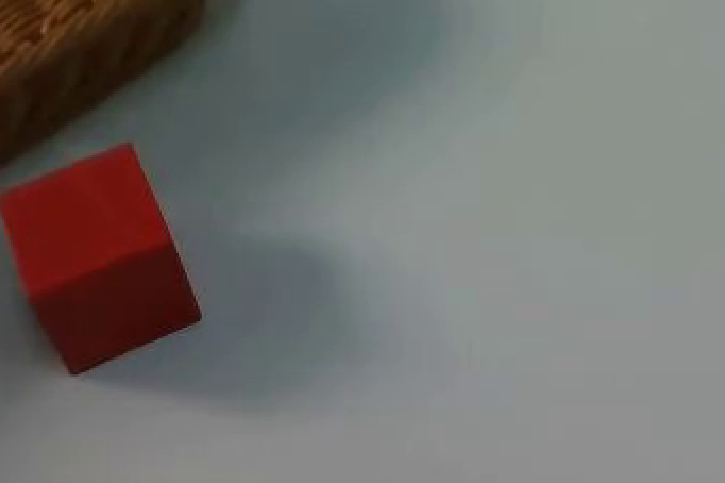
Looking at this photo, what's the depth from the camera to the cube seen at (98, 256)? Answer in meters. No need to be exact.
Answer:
0.41 m
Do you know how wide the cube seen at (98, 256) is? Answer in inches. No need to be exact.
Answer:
2 in
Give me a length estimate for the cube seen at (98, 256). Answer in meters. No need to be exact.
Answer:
0.07 m
